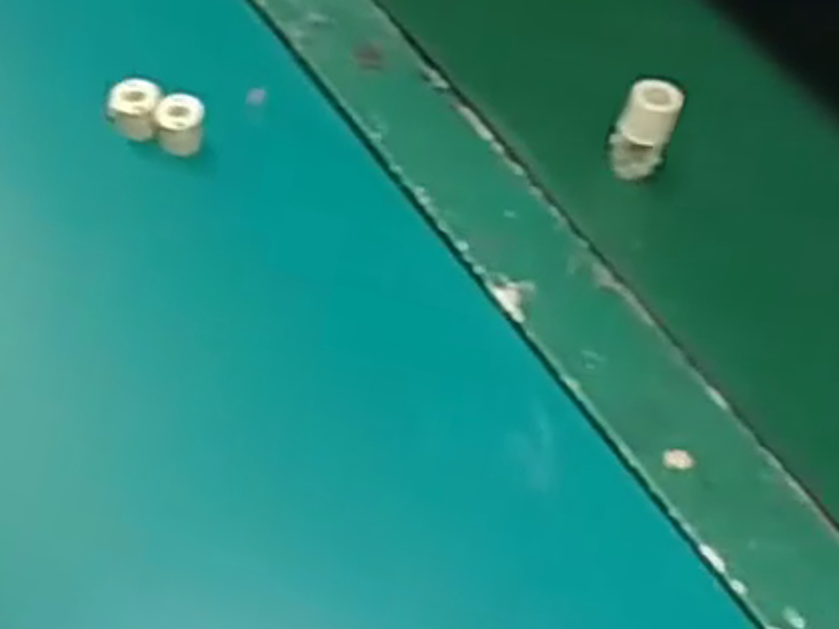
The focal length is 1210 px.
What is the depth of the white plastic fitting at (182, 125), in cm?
53.4
